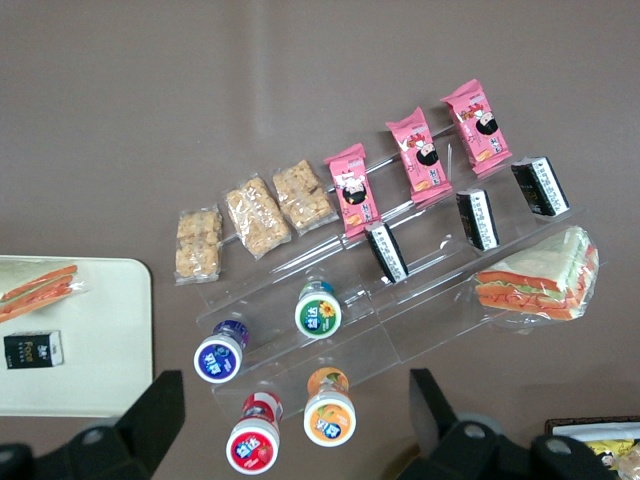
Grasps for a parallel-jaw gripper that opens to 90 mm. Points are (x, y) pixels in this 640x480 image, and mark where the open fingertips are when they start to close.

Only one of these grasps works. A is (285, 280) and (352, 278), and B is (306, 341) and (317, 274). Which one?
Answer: B

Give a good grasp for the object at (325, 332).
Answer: [[289, 308], [347, 310]]

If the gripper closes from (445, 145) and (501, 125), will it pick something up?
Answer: Yes

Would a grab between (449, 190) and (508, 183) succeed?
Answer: No

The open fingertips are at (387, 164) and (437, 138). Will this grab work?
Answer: Yes

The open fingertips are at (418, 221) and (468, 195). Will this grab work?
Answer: No

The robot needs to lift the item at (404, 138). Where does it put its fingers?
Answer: [[396, 184], [437, 147]]

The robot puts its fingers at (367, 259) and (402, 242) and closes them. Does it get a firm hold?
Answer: Yes

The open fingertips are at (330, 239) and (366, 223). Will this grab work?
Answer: No

